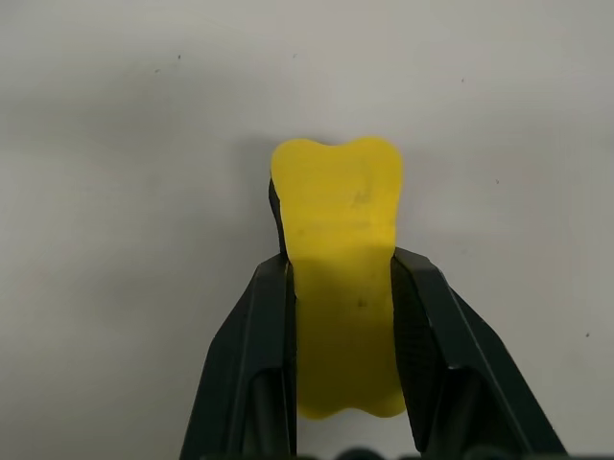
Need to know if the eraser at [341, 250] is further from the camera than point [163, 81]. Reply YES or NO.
NO
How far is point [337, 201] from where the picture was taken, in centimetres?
9.0 centimetres
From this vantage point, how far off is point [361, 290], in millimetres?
87 millimetres
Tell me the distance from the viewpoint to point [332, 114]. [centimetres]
11.4 centimetres
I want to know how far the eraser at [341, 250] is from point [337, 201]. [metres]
0.012 metres
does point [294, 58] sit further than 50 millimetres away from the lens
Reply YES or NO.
YES
